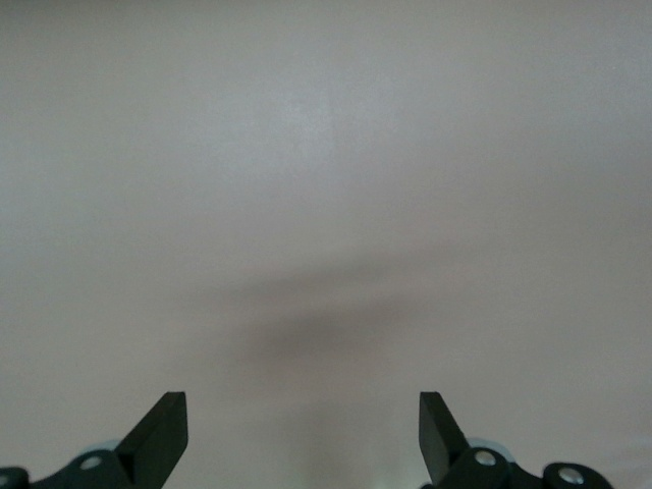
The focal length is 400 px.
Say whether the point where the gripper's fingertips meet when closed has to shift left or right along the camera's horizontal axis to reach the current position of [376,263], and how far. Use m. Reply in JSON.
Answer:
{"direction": "right", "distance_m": 0.082}

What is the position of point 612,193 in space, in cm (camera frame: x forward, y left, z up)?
(59.5, -43.2, 8.5)

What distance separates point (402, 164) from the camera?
1.890ft

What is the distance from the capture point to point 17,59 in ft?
1.740

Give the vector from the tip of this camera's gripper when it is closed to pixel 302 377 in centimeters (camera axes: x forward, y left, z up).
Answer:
(46.6, 3.3, -14.3)

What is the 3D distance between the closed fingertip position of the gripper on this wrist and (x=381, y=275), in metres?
0.450

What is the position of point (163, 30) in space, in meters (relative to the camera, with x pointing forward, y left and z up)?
(0.531, 0.225, 0.297)

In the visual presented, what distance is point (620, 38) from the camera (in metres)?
0.555

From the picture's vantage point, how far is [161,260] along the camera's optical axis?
58.7 cm

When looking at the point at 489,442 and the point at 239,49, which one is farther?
the point at 489,442

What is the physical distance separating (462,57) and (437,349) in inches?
17.27

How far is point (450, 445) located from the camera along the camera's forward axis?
4.48 inches

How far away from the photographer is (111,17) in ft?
1.723

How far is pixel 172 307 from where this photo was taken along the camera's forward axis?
1.972 feet

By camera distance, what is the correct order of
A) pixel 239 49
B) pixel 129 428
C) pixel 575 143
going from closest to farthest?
pixel 239 49 < pixel 575 143 < pixel 129 428

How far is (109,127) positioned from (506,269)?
0.622 m

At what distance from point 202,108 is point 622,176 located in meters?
0.629

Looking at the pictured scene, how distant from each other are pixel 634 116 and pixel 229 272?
2.103 ft

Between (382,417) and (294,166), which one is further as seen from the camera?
(382,417)

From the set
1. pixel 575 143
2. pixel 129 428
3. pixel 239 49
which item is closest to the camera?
pixel 239 49

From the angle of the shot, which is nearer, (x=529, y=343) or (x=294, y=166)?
(x=294, y=166)

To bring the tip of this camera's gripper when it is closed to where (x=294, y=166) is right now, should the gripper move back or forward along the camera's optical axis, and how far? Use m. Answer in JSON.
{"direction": "forward", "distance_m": 0.406}

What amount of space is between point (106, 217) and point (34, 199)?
0.339ft

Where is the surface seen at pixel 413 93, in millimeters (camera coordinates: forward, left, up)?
(558, -119, 221)

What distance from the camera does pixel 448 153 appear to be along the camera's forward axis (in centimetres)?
57.6

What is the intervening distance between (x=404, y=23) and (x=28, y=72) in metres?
0.519

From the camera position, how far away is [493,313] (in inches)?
24.54
